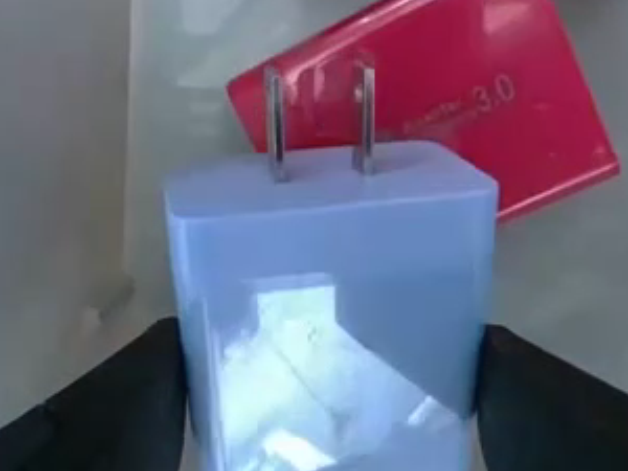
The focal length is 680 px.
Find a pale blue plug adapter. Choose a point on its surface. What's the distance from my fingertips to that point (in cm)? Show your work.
Where the fingertips would meet: pixel (326, 353), depth ≈ 11.0 cm
Pale blue plug adapter: pixel (333, 344), depth ≈ 9.5 cm
Forward = object depth - fingertip depth = 9.5 - 11.0 = -1.5 cm
Right of the fingertips ≈ 0.0 cm
Down from the fingertips ≈ -0.4 cm
Total distance = sqrt(forward^2 + right^2 + down^2) = sqrt((-1.5)^2 + 0.0^2 + (-0.4)^2) = 1.6 cm
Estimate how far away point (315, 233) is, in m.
0.089
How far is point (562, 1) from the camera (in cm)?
13.2
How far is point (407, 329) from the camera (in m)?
0.095
